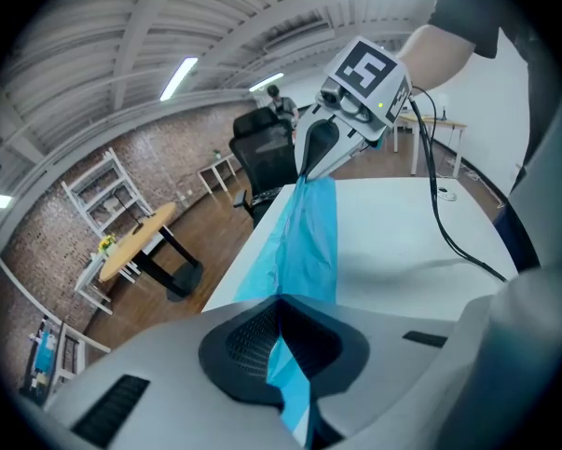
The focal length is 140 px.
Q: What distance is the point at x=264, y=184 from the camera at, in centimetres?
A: Around 118 cm
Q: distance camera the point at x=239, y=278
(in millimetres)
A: Around 270 mm
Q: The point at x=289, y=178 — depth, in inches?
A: Around 46 in
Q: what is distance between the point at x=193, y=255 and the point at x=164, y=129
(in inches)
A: Around 126 in
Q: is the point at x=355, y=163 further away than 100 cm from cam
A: Yes
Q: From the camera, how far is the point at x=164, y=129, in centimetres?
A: Around 234 cm
